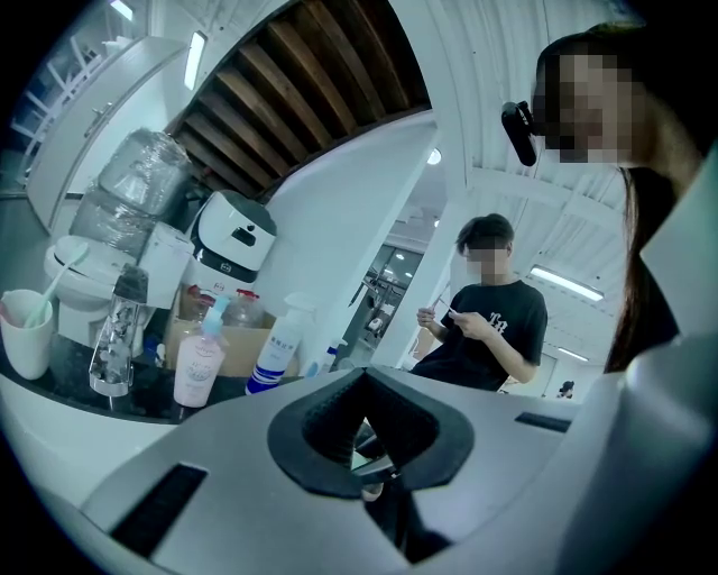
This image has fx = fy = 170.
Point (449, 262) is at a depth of 1.59 metres.
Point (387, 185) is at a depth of 1.02 metres.
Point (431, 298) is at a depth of 1.47 metres.
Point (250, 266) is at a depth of 1.08 metres.
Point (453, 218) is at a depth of 1.64 metres.
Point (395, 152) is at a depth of 1.13 metres.
